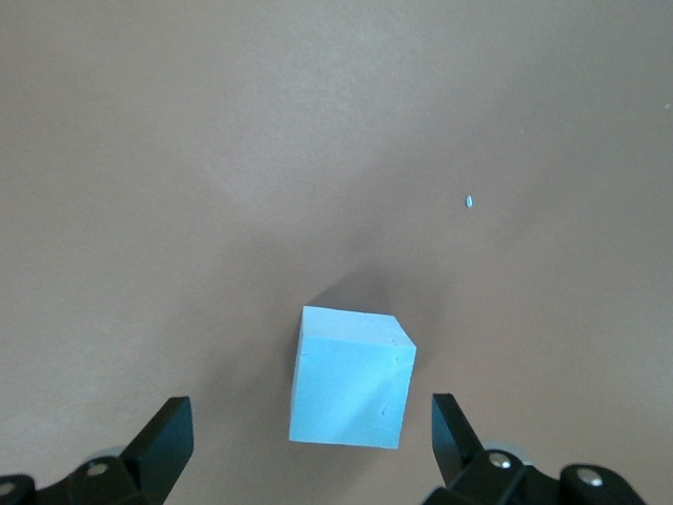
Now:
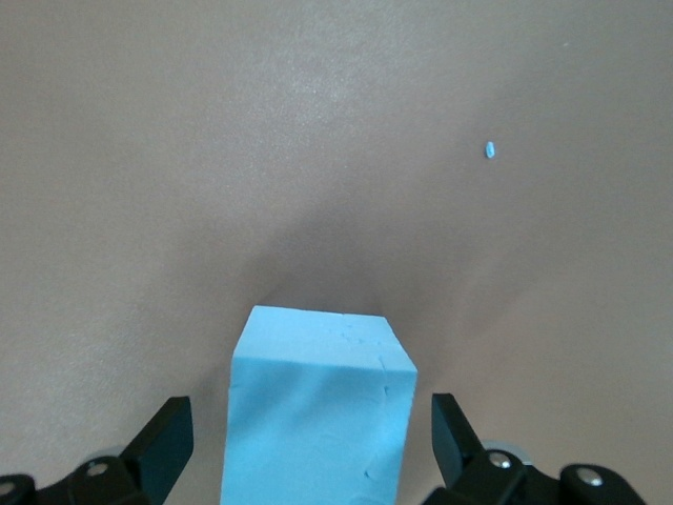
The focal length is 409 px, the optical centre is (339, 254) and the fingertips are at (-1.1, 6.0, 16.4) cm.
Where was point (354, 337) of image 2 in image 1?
[375, 327]
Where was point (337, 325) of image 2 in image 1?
[362, 320]
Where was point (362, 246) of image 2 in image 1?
[379, 266]
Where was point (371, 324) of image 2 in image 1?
[385, 320]
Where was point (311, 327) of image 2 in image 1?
[346, 321]
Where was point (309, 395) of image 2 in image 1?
[347, 360]
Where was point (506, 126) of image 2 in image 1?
[480, 186]
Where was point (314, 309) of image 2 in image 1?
[346, 309]
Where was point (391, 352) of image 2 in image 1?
[399, 337]
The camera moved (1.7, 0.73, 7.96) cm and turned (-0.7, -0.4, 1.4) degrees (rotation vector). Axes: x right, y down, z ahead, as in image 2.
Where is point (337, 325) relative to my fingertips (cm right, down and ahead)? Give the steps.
Same point in image 1: (362, 320)
Lens distortion: small
Without the rotation = (362, 320) rotated by (0.7, 0.4, -1.4) degrees = (366, 314)
Disparity in x = 366 - 337 = 29 px
Pixels from centre = 366 - 339 = 27 px
Depth = (focal length · move right - pixels from centre · move ahead) / disparity = (409 · 1.7 - 27 · 7.96) / 29 = (695.3 - 214.92) / 29 = 480.38 / 29 = 16.6 cm
Right of the camera = (x - centre x) · depth / focal length = (337 - 339) · 16.6 / 409 = -0.1 cm
Down from the camera = (y - centre y) · depth / focal length = (325 - 254) · 16.6 / 409 = 2.9 cm
From the fingertips = (right, down, depth) - fingertips = (-0.1, 2.9, 16.6) - (-1.1, 6.0, 16.4) = (1.0, -3.1, 0.2) cm
Is that point where the fingertips would close? no
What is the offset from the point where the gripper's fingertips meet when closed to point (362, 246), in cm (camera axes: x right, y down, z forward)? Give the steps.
Same point in image 1: (379, 266)
Lens distortion: small
Without the rotation = (379, 266) rotated by (0.7, 0.4, -1.4) degrees = (382, 260)
Disparity in x = 382 - 362 = 20 px
Pixels from centre = 382 - 339 = 43 px
Depth = (focal length · move right - pixels from centre · move ahead) / disparity = (409 · 1.7 - 43 · 7.96) / 20 = (695.3 - 342.28) / 20 = 353.02 / 20 = 17.7 cm
Right of the camera = (x - centre x) · depth / focal length = (362 - 339) · 17.7 / 409 = 1.0 cm
Down from the camera = (y - centre y) · depth / focal length = (246 - 254) · 17.7 / 409 = -0.3 cm
From the fingertips = (right, down, depth) - fingertips = (1.0, -0.3, 17.7) - (-1.1, 6.0, 16.4) = (2.1, -6.3, 1.3) cm
Is that point where the fingertips would close? no
